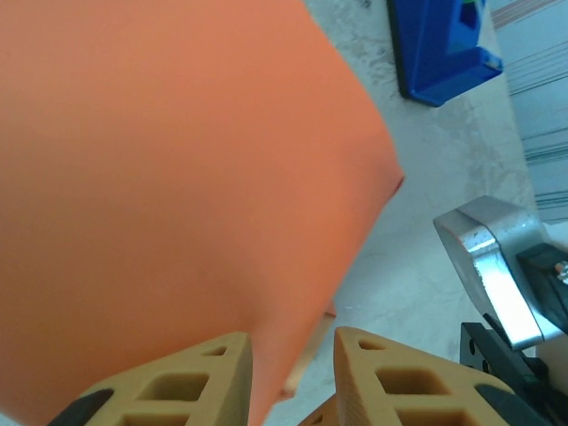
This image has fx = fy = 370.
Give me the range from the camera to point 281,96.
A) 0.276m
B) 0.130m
B
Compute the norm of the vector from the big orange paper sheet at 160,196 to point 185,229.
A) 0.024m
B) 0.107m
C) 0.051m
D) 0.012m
D
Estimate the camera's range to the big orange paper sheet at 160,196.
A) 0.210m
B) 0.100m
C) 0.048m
B
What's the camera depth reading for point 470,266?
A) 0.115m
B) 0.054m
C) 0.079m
A
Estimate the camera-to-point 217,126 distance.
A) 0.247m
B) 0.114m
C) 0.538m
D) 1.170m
B
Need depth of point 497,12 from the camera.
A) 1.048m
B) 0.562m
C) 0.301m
B
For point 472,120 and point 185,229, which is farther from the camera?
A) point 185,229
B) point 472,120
B
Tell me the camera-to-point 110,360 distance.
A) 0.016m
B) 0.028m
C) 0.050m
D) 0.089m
D
